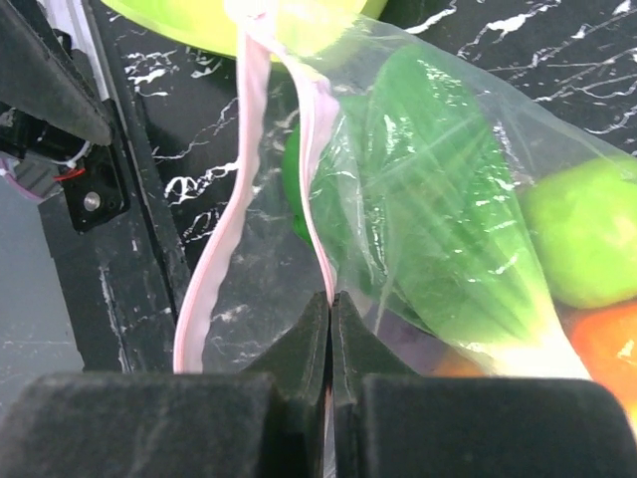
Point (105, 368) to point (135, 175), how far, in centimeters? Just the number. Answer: 19.7
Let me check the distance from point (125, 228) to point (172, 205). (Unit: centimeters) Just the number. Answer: 6.1
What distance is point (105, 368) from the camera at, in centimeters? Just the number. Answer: 43.8
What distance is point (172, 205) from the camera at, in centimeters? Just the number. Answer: 43.2
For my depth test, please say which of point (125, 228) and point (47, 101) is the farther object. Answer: point (125, 228)
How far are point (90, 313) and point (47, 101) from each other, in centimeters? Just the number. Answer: 30.7
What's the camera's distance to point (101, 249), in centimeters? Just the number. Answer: 45.6
